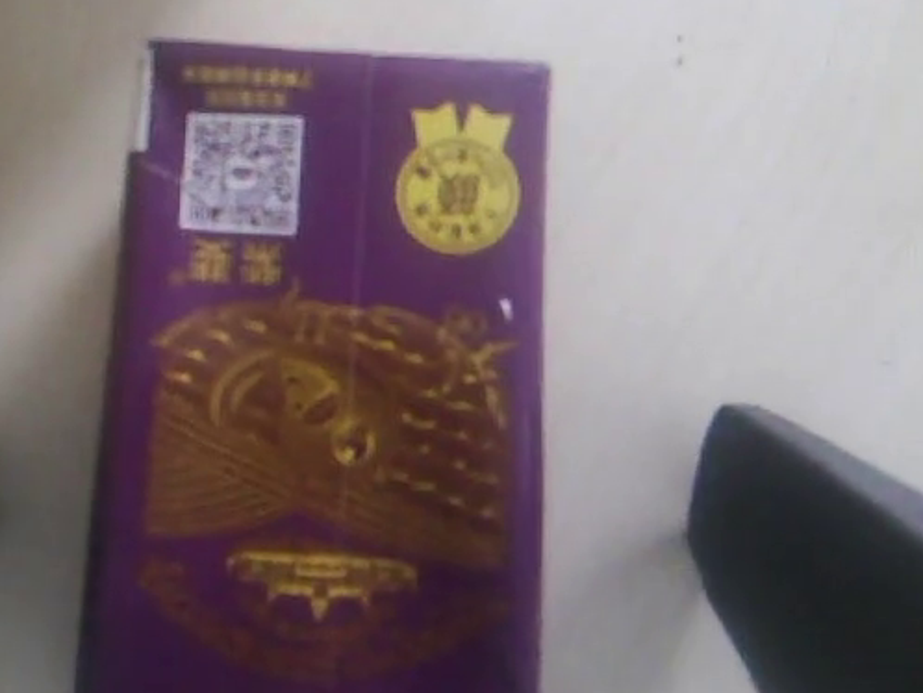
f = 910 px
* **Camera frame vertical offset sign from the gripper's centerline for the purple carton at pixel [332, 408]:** up
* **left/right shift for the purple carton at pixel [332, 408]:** left by 0.2 cm
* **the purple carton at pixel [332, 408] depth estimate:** 9.7 cm
